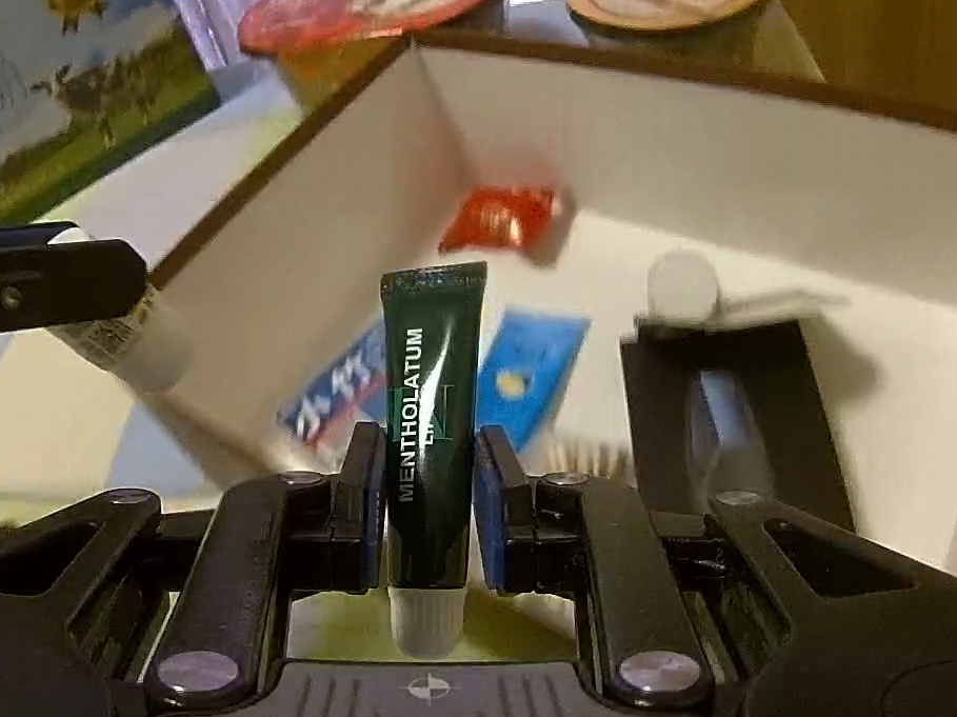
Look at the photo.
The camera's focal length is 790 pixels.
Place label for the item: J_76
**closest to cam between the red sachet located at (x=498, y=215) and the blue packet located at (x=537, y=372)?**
The blue packet.

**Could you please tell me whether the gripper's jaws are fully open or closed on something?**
The gripper is closed on an object, holding it between its jaws.

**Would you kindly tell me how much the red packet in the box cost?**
I'm sorry, but the photo can't show what the red packet cost.

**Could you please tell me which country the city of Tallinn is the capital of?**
Tallinn is the capital of Estonia.

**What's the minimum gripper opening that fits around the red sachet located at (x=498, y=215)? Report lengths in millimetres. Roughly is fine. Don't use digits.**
Thirty-eight millimetres.

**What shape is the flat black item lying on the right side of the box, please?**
Roughly rectangular.

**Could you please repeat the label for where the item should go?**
J_76

